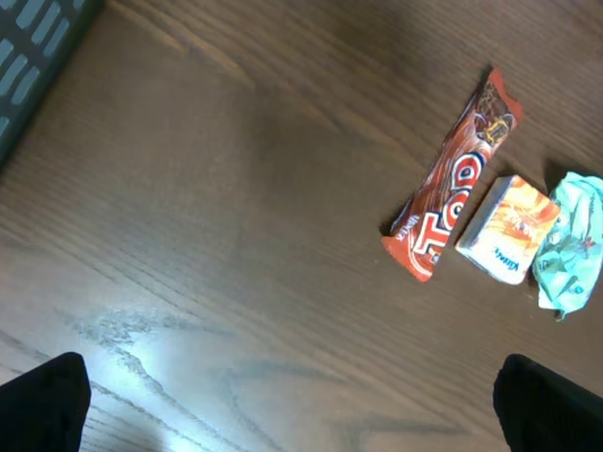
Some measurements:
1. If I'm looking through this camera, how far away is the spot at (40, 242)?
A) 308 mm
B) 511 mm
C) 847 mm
A)
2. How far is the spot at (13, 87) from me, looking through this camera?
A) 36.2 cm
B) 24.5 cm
B)
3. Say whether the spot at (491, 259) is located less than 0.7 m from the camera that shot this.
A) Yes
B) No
A)
